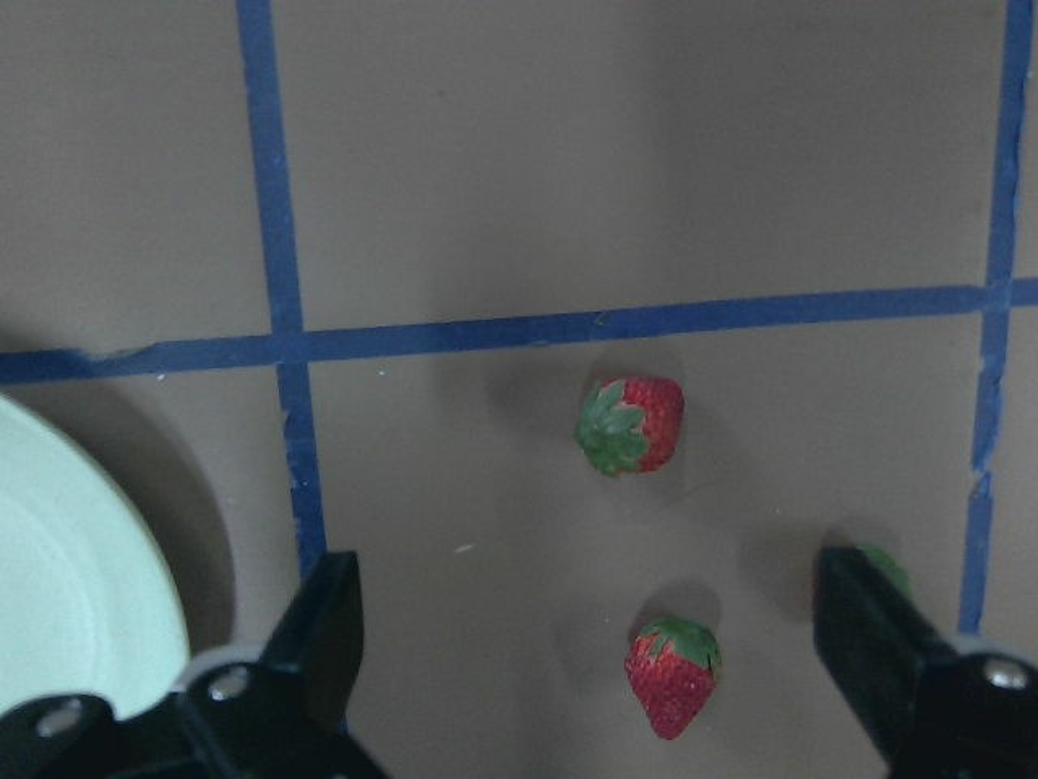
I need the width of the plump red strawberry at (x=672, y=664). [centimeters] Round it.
About 3 centimeters.

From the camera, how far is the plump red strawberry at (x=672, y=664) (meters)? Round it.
The camera is 0.25 meters from the plump red strawberry at (x=672, y=664).

